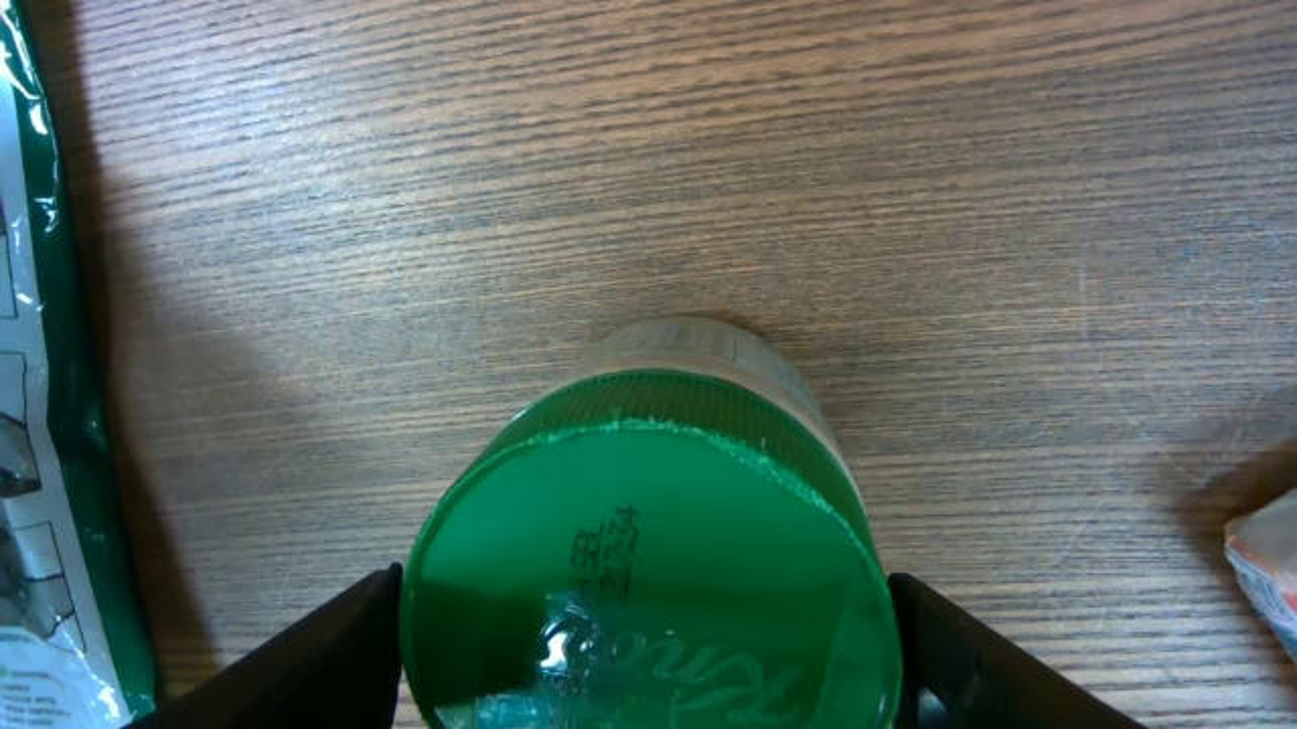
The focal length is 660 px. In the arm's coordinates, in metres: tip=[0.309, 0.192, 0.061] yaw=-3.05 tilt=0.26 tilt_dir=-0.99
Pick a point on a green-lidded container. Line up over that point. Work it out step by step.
Green-lidded container: pixel (645, 580)
Where the gripper would land: (640, 604)
Gap right in the image ≈ 0.002 m
Gap up in the image ≈ 0.012 m
Image right, in the arm's axes = (cos(yaw), sin(yaw)) = (cos(-3.05), sin(-3.05)) = (-0.996, -0.091)
Image up, in the arm's axes = (-sin(yaw), cos(yaw)) = (0.091, -0.996)
Move = gap right × image right + gap up × image up = 0.002 × (-0.996, -0.091) + 0.012 × (0.091, -0.996) = (-0.001, -0.012) m
Target = tip + move = (0.309, 0.192) + (-0.001, -0.012) = (0.308, 0.180) m
Length of the move = √((-0.001)² + (-0.012)²) = 0.012 m
Lined up before moving (within 0.02 m)? 0.012 < 0.02, so yes
